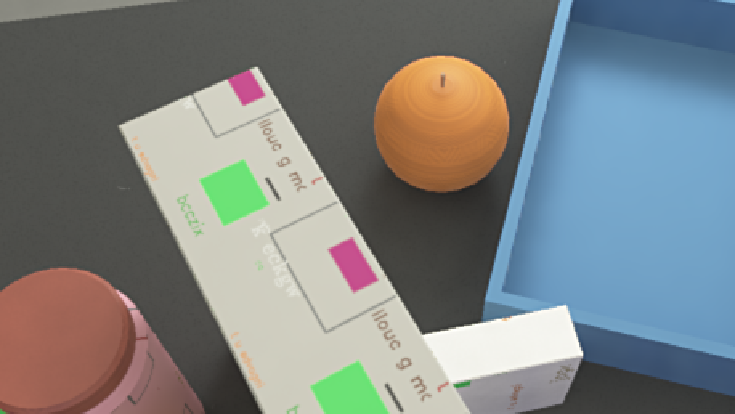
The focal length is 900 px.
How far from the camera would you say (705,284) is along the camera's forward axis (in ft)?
1.705

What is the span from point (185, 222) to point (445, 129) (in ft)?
0.742

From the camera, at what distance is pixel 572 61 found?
2.000 feet

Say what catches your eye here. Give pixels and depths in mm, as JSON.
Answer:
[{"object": "tray", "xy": [692, 188], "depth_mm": 554}, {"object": "jar", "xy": [84, 377], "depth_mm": 360}, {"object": "box", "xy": [511, 361], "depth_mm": 428}]

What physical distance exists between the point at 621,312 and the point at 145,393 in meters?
0.274

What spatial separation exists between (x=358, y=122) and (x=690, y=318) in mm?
244

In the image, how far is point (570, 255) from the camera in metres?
0.534

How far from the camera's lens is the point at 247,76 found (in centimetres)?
34.4

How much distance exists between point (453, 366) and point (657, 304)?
156 mm

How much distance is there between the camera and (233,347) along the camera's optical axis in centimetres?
28.8

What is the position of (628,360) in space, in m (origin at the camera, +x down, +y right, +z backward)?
(0.085, 0.144, -0.486)

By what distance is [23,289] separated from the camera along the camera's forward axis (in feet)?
1.251

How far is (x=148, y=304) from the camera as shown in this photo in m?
0.537

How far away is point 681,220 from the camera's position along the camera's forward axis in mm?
542

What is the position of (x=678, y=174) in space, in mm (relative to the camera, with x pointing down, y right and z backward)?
(-21, 197, -560)
